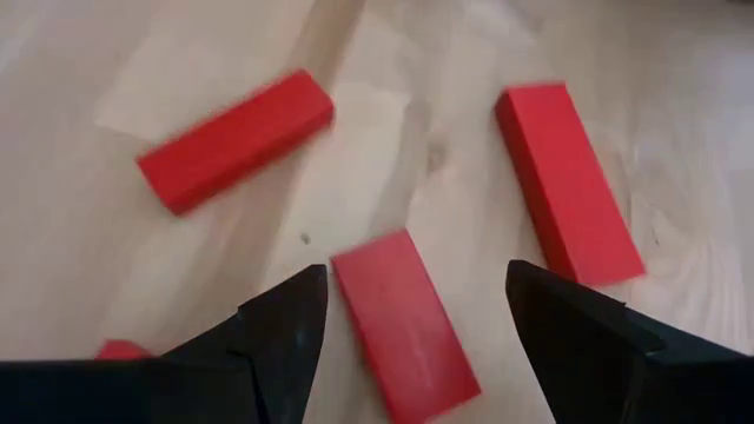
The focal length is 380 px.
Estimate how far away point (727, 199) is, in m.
0.165
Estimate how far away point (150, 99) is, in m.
0.160
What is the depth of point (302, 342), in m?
0.080
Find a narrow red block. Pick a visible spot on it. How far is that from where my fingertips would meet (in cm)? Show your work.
Where the fingertips would meet: at (416, 279), depth ≈ 10.9 cm
Narrow red block: at (590, 252), depth ≈ 13.3 cm
Ahead = object depth − fingertip depth = 13.3 − 10.9 = 2.4 cm
Right of the fingertips ≈ 6.4 cm
Down from the fingertips ≈ -0.5 cm
Total distance = √(ahead² + right² + down²) = √(2.4² + 6.4² + (-0.5)²) = 6.9 cm
